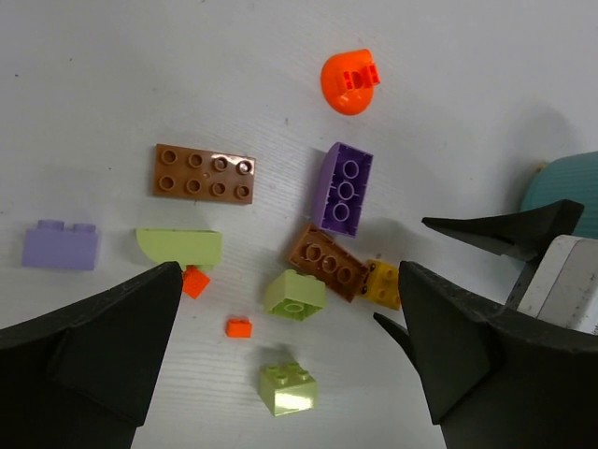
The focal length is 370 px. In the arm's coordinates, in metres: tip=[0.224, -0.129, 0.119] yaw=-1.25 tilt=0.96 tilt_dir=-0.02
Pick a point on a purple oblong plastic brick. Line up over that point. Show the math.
Purple oblong plastic brick: at (337, 205)
Going straight down, the gripper lands at: (222, 253)
Gap right in the image ~ 0.077 m
Gap up in the image ~ 0.033 m
Image right, in the arm's axes = (cos(yaw), sin(yaw)) = (cos(-1.25), sin(-1.25)) = (0.315, -0.949)
Image up, in the arm's axes = (-sin(yaw), cos(yaw)) = (0.949, 0.315)
Move = gap right * image right + gap up * image up = 0.077 * (0.315, -0.949) + 0.033 * (0.949, 0.315) = (0.056, -0.063) m
Target = tip + move = (0.224, -0.129) + (0.056, -0.063) = (0.280, -0.192) m
Distance to move = sqrt(0.056**2 + (-0.063)**2) = 0.084 m
Already lined up (within 0.02 m)? 0.084 >= 0.02, so no
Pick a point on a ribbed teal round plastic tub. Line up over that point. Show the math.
Ribbed teal round plastic tub: at (570, 178)
Going straight down, the gripper lands at: (222, 253)
Gap right in the image ~ 0.295 m
Gap up in the image ~ 0.061 m
Image right, in the arm's axes = (cos(yaw), sin(yaw)) = (cos(-1.25), sin(-1.25)) = (0.315, -0.949)
Image up, in the arm's axes = (-sin(yaw), cos(yaw)) = (0.949, 0.315)
Move = gap right * image right + gap up * image up = 0.295 * (0.315, -0.949) + 0.061 * (0.949, 0.315) = (0.151, -0.261) m
Target = tip + move = (0.224, -0.129) + (0.151, -0.261) = (0.375, -0.390) m
Distance to move = sqrt(0.151**2 + (-0.261)**2) = 0.302 m
Already lined up (within 0.02 m)? 0.302 >= 0.02, so no
